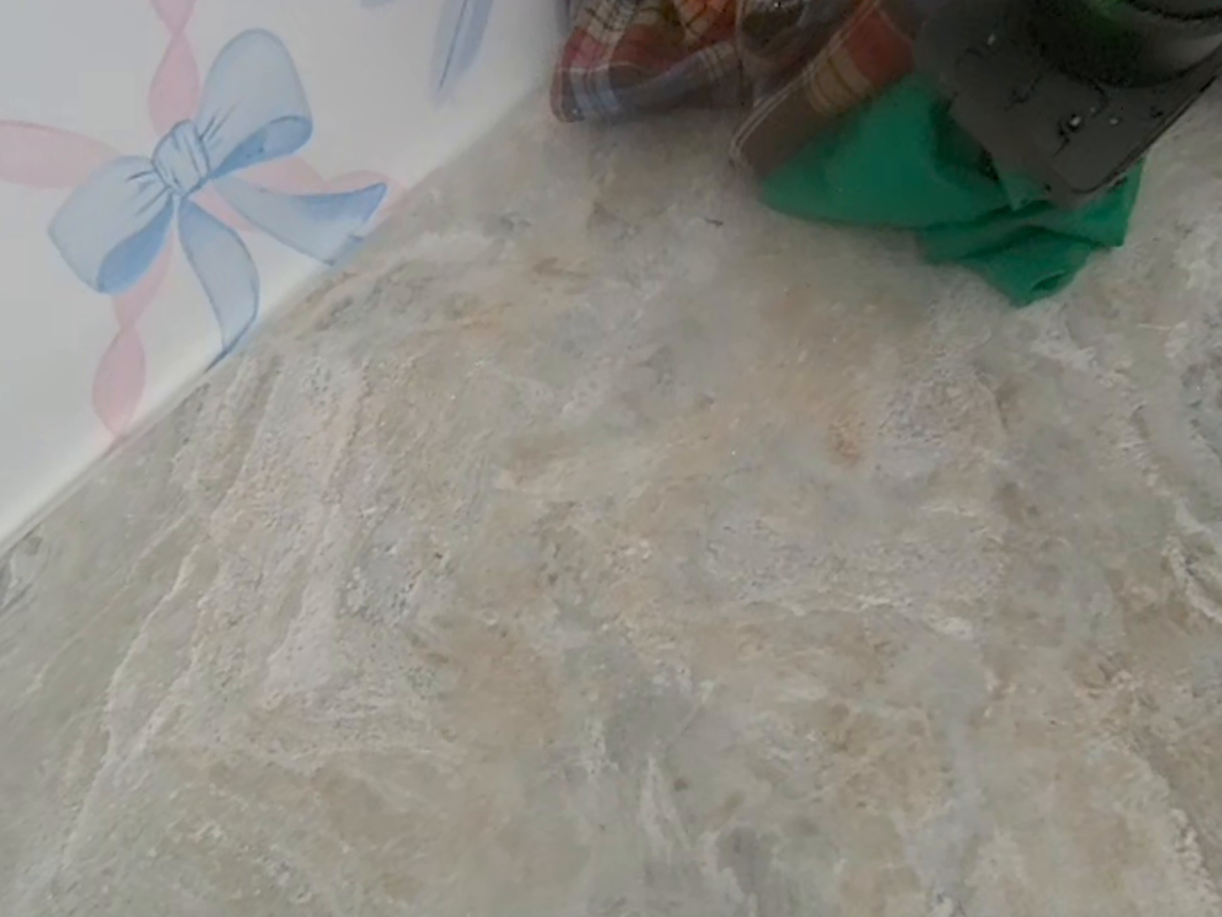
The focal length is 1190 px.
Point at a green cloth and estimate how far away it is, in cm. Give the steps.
Location: (891, 165)
Opposite edges: (821, 133), (1112, 246)
Span in the image = sqrt((1112 - 821)**2 + (246 - 133)**2) = 312 px
Physical span ~ 11.6 cm
Distance = focal length * physical span / span in the image = 1190 * 11.6 / 312 = 44.2 cm
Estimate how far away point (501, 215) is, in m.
0.58
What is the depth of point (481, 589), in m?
0.44
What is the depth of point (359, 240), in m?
0.64
